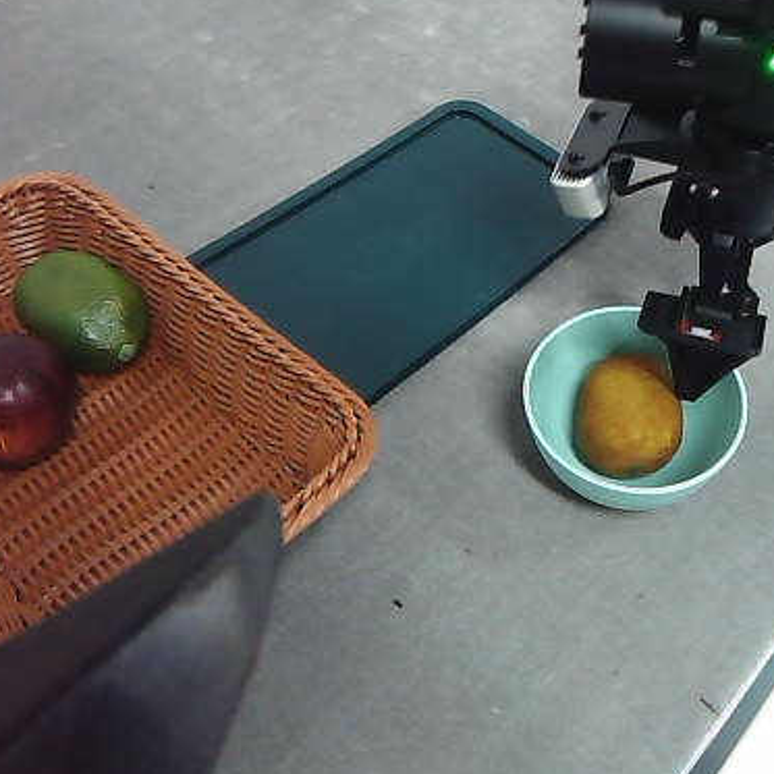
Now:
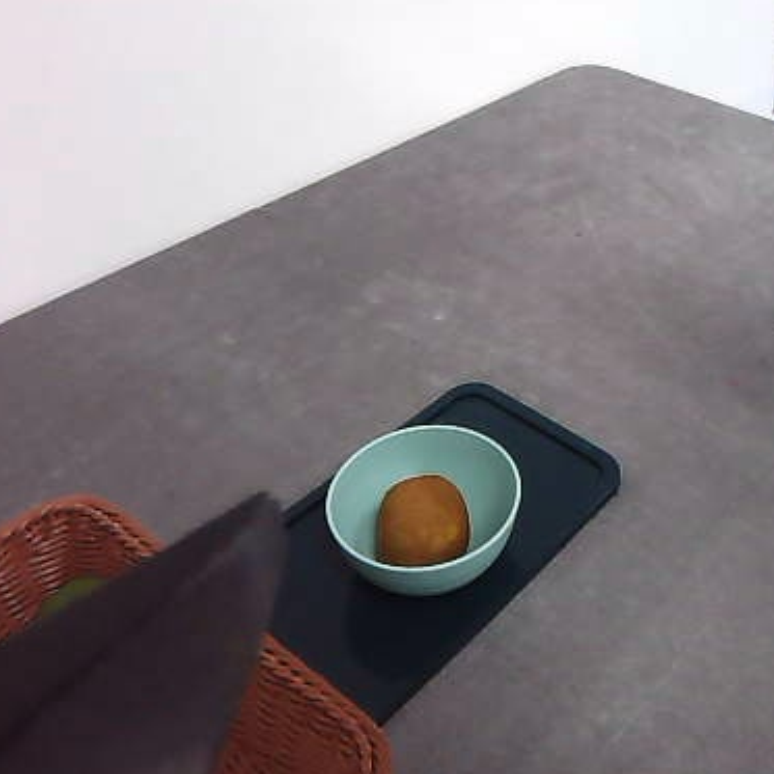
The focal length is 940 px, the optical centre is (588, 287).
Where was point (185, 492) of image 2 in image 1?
[166, 185]
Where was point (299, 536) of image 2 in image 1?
[284, 235]
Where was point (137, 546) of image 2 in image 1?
[118, 225]
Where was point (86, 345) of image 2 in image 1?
[54, 31]
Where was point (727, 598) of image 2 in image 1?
hidden
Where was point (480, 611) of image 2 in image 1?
[464, 316]
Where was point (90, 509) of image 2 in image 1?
[67, 186]
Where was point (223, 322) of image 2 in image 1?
[199, 19]
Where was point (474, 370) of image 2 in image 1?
[464, 88]
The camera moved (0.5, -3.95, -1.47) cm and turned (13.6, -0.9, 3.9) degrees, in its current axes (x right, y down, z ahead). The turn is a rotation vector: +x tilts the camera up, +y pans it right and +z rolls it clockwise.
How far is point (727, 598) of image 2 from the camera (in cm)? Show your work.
Match in image 1: hidden, so can't triangulate
Depth ≈ 60.2 cm
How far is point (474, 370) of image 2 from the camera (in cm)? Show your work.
Match in image 1: (464, 88)
Lens distortion: small
With the camera's turn undone = (464, 88) rotated by (-13.6, 0.9, -3.9) degrees = (476, 322)
Parallax in y = 322 - 370 = -48 px
Pixels from centre = 322 - 287 = 35 px
Depth = (focal length × move down - pixels from centre × move ahead) / parallax = (940 × (-3.95) - 35 × (-1.47)) / (-48) = (-3713 - (-51.45)) / (-48) = -3661.55 / (-48) = 76.3 cm
